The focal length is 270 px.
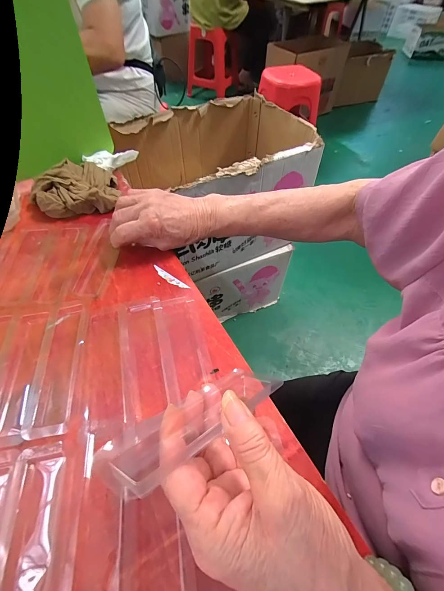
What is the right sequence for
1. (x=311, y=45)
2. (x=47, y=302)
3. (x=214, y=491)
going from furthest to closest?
(x=311, y=45) > (x=47, y=302) > (x=214, y=491)

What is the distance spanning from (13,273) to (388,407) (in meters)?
0.447

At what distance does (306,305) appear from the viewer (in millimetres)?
1147

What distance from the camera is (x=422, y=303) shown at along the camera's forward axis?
0.862 ft

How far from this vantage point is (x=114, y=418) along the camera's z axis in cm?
24.1

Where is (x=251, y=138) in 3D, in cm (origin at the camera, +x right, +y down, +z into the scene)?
(10.0, -53.2, 92.1)

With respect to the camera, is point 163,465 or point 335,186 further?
point 335,186

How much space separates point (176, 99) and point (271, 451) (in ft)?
8.954

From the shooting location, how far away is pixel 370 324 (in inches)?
42.98

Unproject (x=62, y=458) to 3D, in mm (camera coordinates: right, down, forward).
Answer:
(-132, 135, 225)

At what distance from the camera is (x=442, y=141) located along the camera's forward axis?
126.2 centimetres

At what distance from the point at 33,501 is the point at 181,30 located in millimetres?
2954

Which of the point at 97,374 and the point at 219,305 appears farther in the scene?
the point at 219,305

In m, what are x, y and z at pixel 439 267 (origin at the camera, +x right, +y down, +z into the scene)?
(0.195, -0.025, 0.244)

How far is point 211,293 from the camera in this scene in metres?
0.894

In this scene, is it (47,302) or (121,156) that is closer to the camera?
(47,302)

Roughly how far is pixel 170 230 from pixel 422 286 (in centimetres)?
27.2

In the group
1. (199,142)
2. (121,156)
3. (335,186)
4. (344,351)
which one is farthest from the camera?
(344,351)

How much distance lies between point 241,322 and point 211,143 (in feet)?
2.120

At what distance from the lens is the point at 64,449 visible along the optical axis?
0.227 metres

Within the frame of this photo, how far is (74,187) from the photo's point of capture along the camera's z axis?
0.401 m

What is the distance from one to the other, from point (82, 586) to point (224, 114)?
0.997m

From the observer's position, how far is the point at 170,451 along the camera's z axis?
0.548ft
